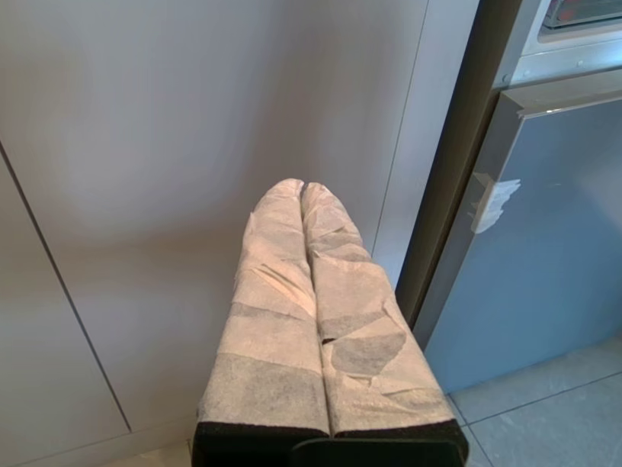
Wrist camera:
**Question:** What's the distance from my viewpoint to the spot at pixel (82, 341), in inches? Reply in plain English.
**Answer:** From the lens, the spot at pixel (82, 341) is about 28.2 inches away.

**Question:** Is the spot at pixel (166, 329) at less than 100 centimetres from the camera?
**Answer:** yep

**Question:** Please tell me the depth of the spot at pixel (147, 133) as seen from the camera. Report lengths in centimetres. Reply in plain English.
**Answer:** Seen from the camera, the spot at pixel (147, 133) lies at a depth of 51.7 centimetres.

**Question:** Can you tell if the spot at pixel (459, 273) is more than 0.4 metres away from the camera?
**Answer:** yep

